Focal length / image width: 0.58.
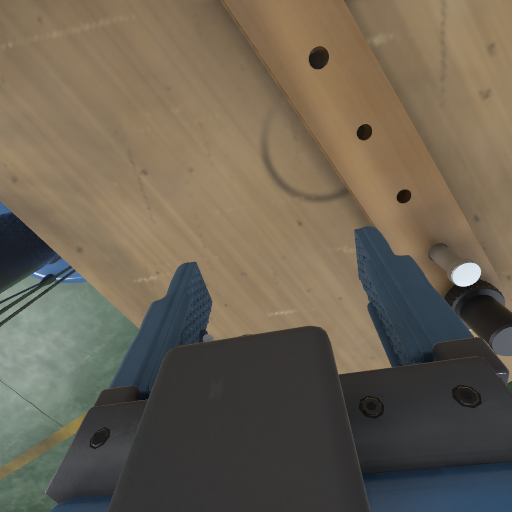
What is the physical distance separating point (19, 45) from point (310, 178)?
21.3 centimetres

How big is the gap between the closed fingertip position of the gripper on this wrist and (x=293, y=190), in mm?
92

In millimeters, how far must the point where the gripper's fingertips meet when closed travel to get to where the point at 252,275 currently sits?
103

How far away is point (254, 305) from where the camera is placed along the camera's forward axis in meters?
0.27

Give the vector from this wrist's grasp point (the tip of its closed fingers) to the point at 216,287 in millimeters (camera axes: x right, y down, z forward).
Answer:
(-45, 21, 108)

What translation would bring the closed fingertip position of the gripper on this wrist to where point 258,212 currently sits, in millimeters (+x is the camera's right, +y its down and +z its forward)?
(-9, -40, 79)

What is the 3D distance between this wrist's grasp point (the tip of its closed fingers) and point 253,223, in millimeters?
90

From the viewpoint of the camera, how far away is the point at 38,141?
0.23 m

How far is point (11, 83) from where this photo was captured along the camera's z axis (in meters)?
0.21

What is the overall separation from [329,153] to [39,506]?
2.87 m

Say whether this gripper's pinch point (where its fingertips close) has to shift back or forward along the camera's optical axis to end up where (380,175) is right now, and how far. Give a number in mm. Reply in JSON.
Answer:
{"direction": "forward", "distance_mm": 40}

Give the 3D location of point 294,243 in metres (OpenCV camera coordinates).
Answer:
(0.031, -0.010, 0.246)

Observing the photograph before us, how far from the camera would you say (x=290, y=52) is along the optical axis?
0.571ft

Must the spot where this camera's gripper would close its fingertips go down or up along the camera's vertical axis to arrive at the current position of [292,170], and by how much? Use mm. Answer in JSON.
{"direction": "up", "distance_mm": 69}

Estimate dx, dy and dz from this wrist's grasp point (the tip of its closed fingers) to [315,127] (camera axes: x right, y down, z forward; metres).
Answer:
(0.025, -0.086, 0.031)

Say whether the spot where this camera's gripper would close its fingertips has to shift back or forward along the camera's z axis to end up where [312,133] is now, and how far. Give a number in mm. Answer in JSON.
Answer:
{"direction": "forward", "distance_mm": 36}

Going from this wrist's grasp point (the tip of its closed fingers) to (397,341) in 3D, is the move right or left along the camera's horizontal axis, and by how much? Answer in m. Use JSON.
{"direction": "right", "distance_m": 0.037}

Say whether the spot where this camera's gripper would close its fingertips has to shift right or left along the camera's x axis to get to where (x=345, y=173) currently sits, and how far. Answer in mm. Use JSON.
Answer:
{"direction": "right", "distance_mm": 47}

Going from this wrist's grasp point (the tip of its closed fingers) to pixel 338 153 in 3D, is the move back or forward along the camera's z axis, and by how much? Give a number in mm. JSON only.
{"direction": "forward", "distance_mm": 36}

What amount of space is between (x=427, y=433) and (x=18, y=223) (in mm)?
988
